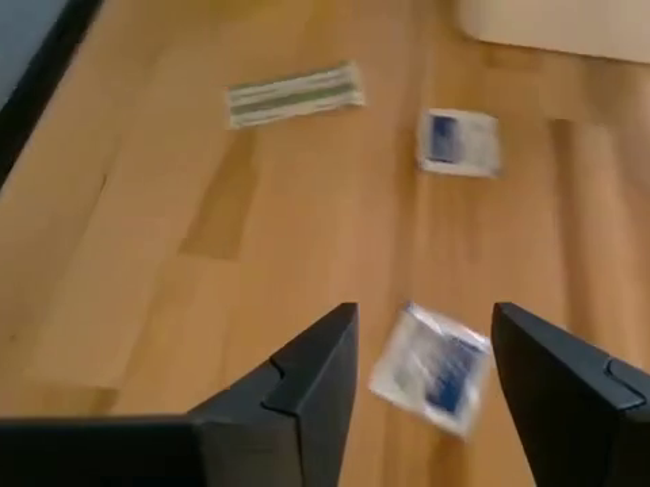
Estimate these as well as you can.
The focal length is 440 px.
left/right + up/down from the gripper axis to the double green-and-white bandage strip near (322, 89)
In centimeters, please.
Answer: The alignment correction needed for the double green-and-white bandage strip near (322, 89) in gripper coordinates is 5.5 centimetres to the left and 4.9 centimetres up.
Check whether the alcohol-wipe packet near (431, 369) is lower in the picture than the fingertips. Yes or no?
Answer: Yes.
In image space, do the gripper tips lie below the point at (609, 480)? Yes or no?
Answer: No.
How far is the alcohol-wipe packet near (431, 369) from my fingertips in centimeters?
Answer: Around 12.1 centimetres, I'd say.
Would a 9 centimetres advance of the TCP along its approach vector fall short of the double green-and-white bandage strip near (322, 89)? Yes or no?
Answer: Yes
